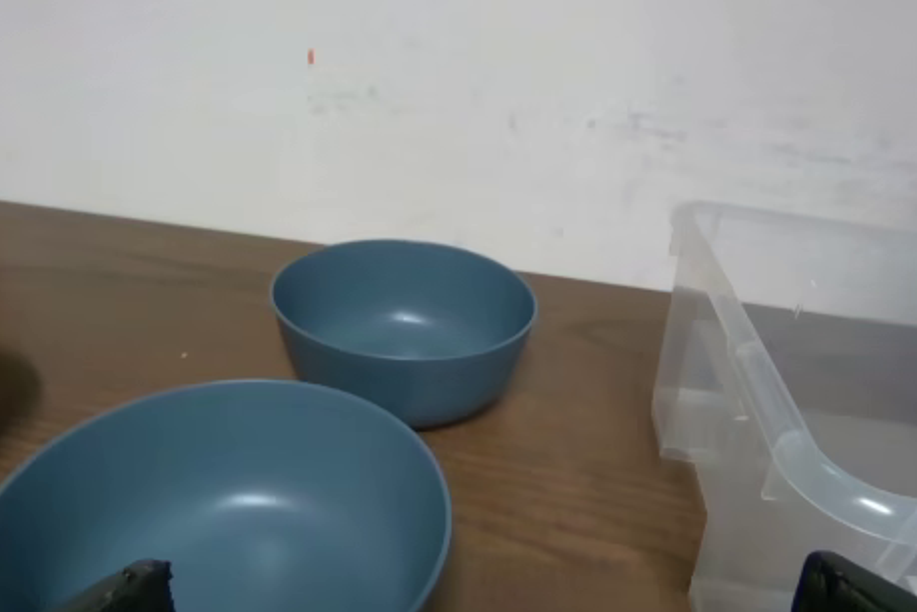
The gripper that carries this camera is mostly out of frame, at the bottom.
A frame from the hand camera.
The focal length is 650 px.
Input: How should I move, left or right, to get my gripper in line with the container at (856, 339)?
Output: right
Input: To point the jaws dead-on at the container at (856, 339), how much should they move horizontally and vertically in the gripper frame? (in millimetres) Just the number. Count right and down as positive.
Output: 248, 98
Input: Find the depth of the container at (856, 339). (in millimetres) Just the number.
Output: 417
